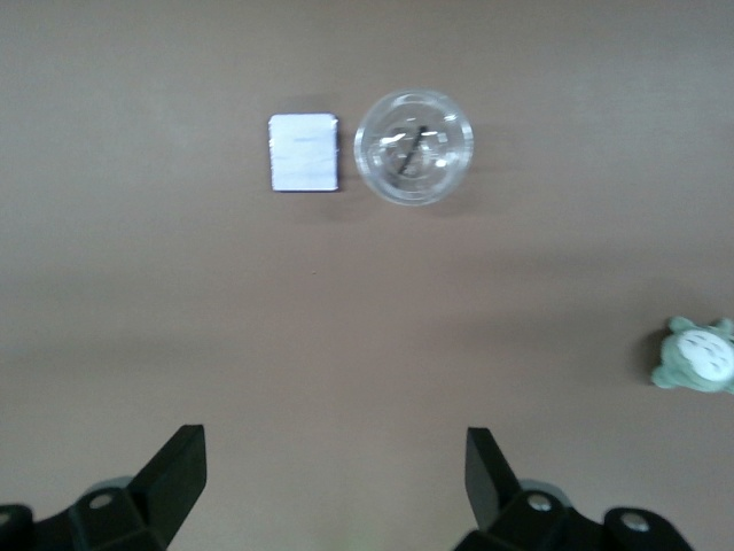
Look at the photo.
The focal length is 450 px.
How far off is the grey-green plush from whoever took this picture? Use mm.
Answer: 515mm.
